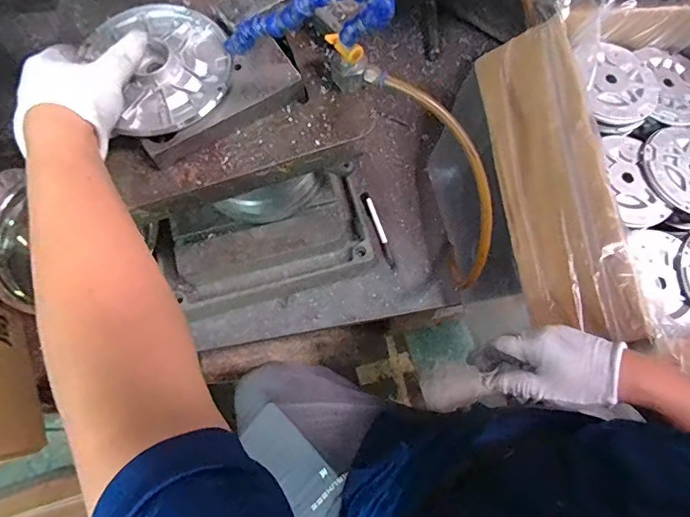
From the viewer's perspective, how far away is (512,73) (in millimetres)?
630

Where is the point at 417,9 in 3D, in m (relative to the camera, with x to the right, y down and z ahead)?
(0.134, -0.461, 0.869)

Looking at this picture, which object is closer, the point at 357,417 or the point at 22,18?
the point at 357,417

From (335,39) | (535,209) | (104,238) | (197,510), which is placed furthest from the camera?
(535,209)

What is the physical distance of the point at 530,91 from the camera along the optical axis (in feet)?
1.99

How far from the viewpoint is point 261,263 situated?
68.5 cm

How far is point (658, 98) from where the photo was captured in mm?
624

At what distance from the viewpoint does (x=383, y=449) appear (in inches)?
22.79

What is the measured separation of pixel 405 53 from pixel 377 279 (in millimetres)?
437

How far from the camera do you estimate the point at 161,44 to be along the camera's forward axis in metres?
0.43

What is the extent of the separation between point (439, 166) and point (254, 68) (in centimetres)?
39.2

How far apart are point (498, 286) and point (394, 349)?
2.023 ft

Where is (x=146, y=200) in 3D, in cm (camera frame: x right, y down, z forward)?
(-17.3, -5.1, 42.8)

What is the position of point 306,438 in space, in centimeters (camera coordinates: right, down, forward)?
(-4.7, 22.4, 59.4)

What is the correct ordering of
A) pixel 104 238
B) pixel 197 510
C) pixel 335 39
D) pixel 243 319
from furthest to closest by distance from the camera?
pixel 243 319
pixel 335 39
pixel 104 238
pixel 197 510

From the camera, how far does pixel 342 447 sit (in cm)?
58.2

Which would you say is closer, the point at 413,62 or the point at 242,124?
the point at 242,124

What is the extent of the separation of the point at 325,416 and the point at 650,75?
0.65 meters

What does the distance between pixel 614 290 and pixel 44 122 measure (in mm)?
544

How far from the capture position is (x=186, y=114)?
427mm

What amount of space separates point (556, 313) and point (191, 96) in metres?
0.45

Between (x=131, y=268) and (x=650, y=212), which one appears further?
(x=650, y=212)

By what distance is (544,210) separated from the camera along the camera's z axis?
1.863 feet
